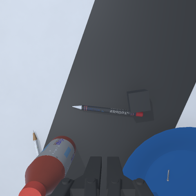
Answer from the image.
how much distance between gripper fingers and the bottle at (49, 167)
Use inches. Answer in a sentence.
The straight-line distance between the gripper tips and the bottle at (49, 167) is 5.7 in.

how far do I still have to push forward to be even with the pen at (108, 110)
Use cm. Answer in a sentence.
Only counting the approach direction, the pen at (108, 110) is forward of the fingertip plane by 19.6 cm.

